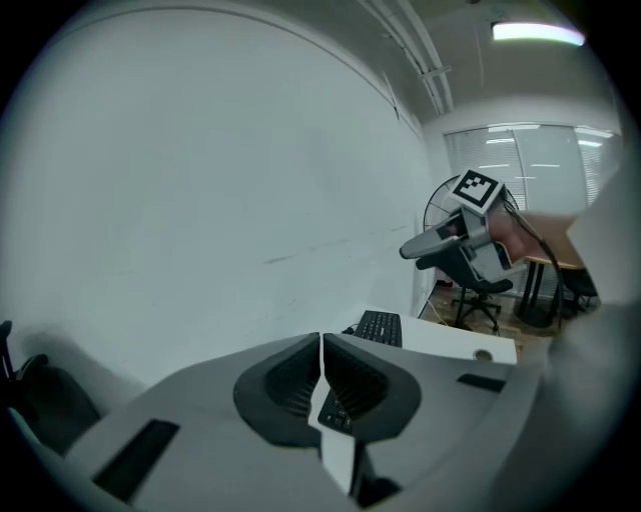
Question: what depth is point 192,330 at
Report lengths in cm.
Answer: 23.1 cm

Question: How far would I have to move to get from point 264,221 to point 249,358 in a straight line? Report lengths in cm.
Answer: 31.0 cm

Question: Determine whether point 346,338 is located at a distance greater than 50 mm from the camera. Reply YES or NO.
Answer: YES

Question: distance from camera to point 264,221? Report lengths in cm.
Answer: 33.0 cm

